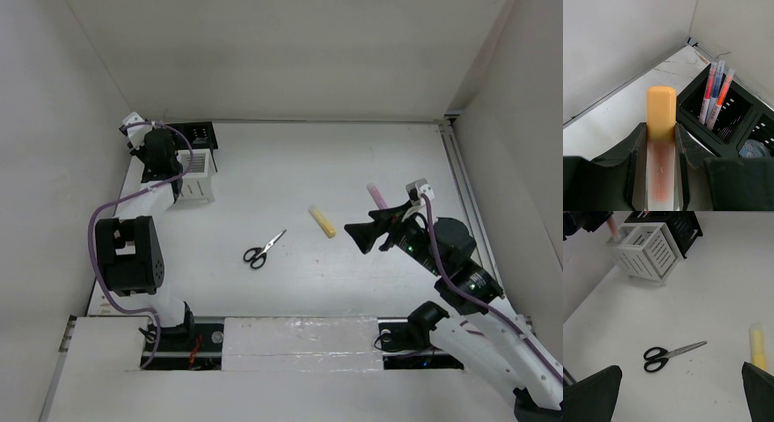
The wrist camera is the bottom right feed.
Query: How far apart sideways are the gripper tips and the scissors at x=675, y=353, and in what direction, in inches? Round it.
Result: 1 inch to the left.
Query: If the hand keeps moving straight where it points, how far until the fingertips are level with the scissors at x=675, y=353, in inches? Round it.
Result: Approximately 8 inches.
Query: Would a move to the left bring the gripper in line with the yellow marker at x=758, y=350? True or false?
Result: False.
Query: If the gripper moves 3.1 inches in the direction it points, is it still short of the yellow marker at x=758, y=350, or not? True or false?
Result: True.
